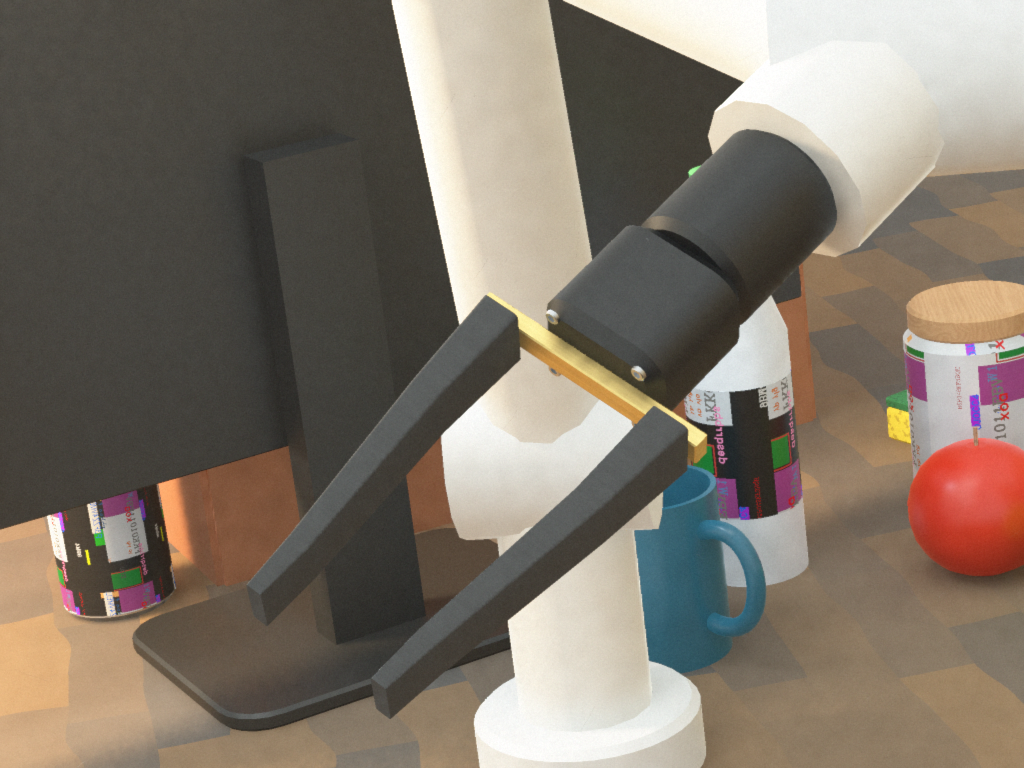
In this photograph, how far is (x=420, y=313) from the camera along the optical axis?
4.800 ft

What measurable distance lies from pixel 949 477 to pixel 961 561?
4.6cm

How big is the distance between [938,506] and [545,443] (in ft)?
1.026

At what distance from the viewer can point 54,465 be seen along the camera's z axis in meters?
1.378

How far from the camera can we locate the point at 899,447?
65.54 inches

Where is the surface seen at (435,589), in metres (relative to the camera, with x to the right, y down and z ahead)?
(-0.043, 0.116, 1.511)

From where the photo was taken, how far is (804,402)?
67.84 inches

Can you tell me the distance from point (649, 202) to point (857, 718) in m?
0.348

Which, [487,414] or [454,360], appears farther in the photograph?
[487,414]

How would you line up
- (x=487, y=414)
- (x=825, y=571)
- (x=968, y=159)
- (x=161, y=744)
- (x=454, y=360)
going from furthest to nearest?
(x=825, y=571), (x=161, y=744), (x=487, y=414), (x=968, y=159), (x=454, y=360)

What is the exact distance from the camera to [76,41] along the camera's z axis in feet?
4.375

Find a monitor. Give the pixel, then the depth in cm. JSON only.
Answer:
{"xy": [265, 287], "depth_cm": 141.0}

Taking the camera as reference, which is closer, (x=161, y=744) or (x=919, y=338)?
(x=161, y=744)

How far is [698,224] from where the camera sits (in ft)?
2.751

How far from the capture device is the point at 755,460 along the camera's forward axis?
1.462m

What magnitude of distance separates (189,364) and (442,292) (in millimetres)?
151

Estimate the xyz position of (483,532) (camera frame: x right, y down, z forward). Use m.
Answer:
(-0.013, 0.068, 1.236)

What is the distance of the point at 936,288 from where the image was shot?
1.553 metres
